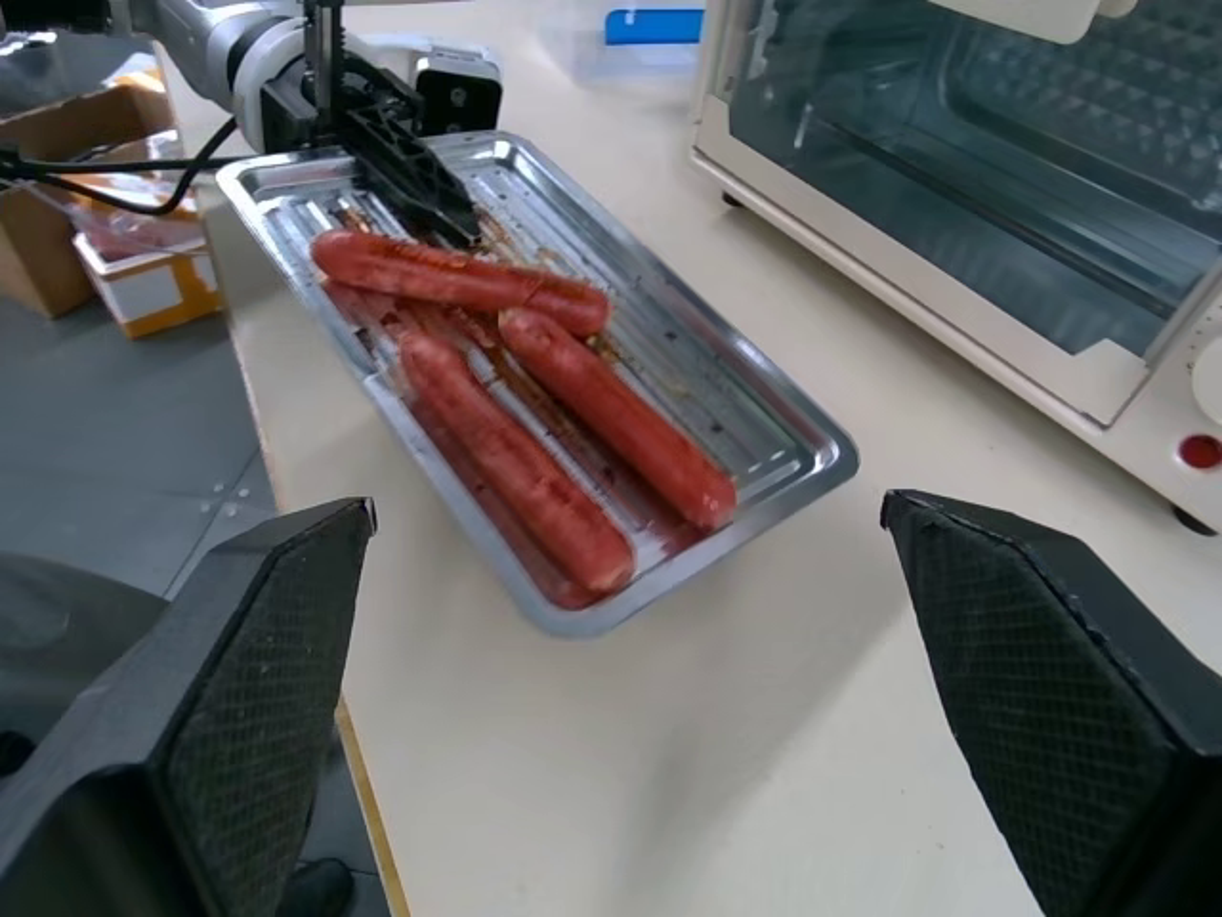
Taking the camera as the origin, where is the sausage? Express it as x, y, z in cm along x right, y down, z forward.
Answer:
[-1.0, -2.7, 23.4]
